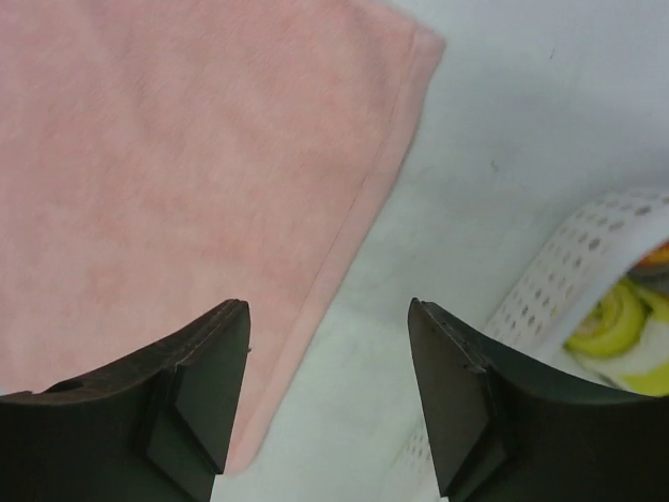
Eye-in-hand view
Distance of the spot at column 330, row 269 relative to the towel at pixel column 181, row 153 (mm)? No need to be exact. Number only.
Answer: 114
Estimate the camera's range to the spot at column 171, row 162. (in mm) No need to be exact. Number only.
Answer: 250
depth of the towel at pixel column 181, row 153
(in mm) No need to be exact. Number only.
Answer: 248
Is the separation between the spot at column 226, row 424 and the camera under 60 millimeters? Write 1 for yes and 0 for no.
Answer: 0
So how much further back is the spot at column 315, row 282 than the spot at column 118, row 489, then (mm)? No need to be exact. Number only.
Answer: 210
Work out how far the spot at column 226, row 424 is from the spot at column 32, row 171. (in mm) No need to be exact. Number only.
Answer: 234
Are the camera and the spot at column 330, row 269 more than 140 millimeters apart? Write 1 for yes and 0 for no.
Answer: 1
